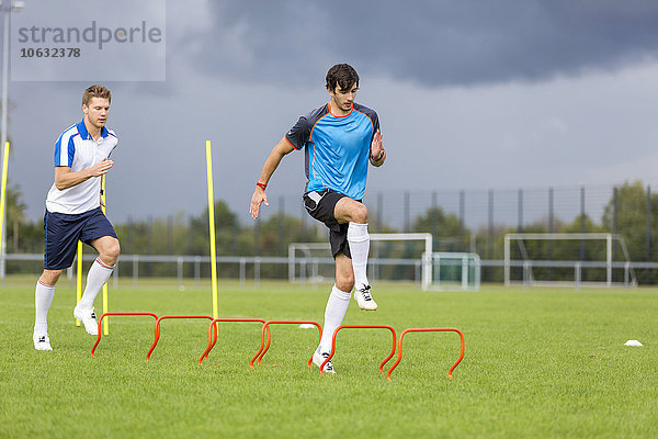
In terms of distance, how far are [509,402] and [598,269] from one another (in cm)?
6191

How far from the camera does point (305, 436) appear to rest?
733 centimetres

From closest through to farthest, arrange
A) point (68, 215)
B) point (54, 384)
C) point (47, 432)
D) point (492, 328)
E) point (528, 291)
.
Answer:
point (47, 432), point (54, 384), point (68, 215), point (492, 328), point (528, 291)

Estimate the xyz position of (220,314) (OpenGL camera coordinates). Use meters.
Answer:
(-2.00, -1.76, -27.50)

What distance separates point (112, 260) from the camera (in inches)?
561

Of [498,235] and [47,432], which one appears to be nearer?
[47,432]

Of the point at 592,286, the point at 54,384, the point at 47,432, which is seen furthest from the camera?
the point at 592,286

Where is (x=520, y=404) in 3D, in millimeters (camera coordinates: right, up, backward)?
(1184, -1143, -9180)

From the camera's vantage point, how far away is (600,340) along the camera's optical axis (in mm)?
18062

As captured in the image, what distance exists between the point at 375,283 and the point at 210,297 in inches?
1305

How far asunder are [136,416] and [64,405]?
2.65 feet

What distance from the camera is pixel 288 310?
30203 millimetres

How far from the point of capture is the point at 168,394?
9422 millimetres

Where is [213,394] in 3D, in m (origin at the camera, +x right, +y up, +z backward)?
(-0.74, -1.11, -9.44)

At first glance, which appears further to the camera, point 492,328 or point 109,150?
point 492,328

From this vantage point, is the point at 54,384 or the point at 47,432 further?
the point at 54,384

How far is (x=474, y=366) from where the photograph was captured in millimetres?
12844

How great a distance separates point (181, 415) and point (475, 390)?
8.61ft

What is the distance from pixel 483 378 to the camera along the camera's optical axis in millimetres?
11383

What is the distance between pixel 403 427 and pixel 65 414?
6.43 ft

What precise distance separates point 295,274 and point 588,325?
2186 inches

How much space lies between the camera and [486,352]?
15.0 m

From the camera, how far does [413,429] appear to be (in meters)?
7.63
